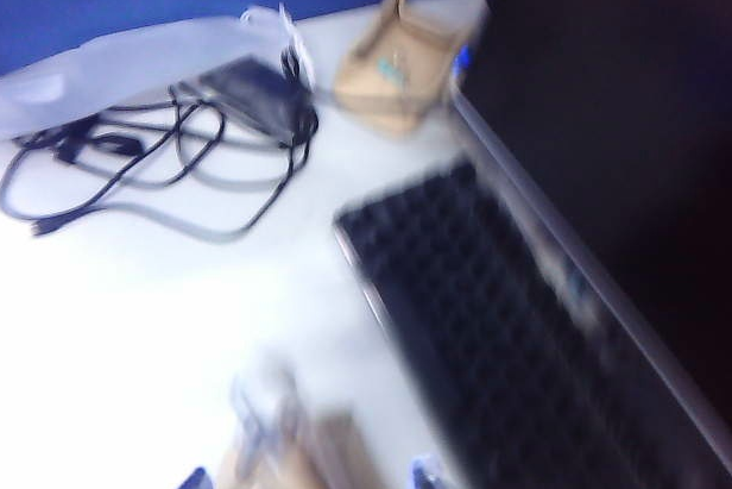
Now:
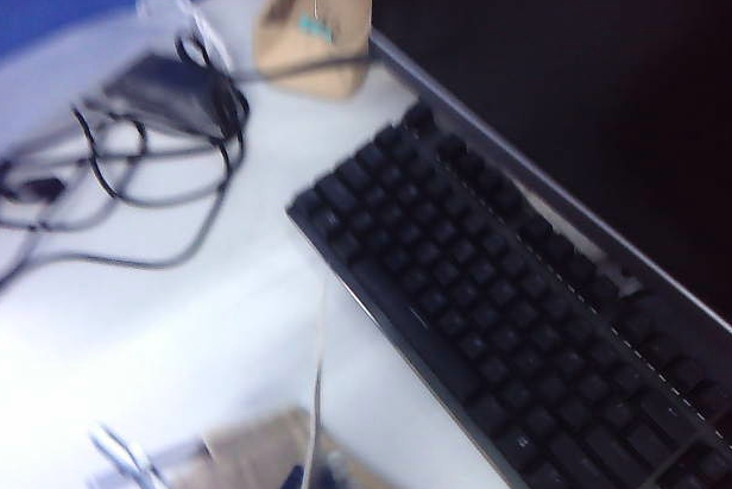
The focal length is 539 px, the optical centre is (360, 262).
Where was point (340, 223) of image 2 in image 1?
[378, 244]
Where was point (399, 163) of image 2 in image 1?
[438, 206]
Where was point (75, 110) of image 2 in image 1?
[171, 90]
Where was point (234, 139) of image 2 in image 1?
[301, 148]
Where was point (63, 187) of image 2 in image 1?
[141, 149]
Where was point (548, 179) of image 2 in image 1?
[570, 253]
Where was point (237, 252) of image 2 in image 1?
[280, 246]
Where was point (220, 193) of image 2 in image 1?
[278, 190]
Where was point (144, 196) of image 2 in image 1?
[211, 175]
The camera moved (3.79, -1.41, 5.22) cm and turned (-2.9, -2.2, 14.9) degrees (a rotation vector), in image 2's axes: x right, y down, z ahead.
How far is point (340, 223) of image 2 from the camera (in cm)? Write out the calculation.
In image 1: (378, 244)
Lens distortion: small
Corrected for the turn = (378, 244) rotated by (2.9, 2.2, -14.9) degrees = (390, 210)
Shift in x = 390 - 340 = 50 px
Pixels from centre = 390 - 360 = 30 px
Depth = (focal length * move right - pixels from centre * move ahead) / shift = (539 * 3.79 - 30 * 5.22) / 50 = (2042.81 - 156.6) / 50 = 1886.21 / 50 = 37.7 cm
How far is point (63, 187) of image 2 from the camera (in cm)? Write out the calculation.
In image 1: (141, 149)
Lens distortion: small
Corrected for the turn = (141, 149) rotated by (2.9, 2.2, -14.9) degrees = (138, 180)
Shift in x = 138 - 63 = 75 px
Pixels from centre = 138 - 360 = -222 px
Depth = (focal length * move right - pixels from centre * move ahead) / shift = (539 * 3.79 - (-222) * 5.22) / 75 = (2042.81 - (-1158.84)) / 75 = 3201.65 / 75 = 42.7 cm
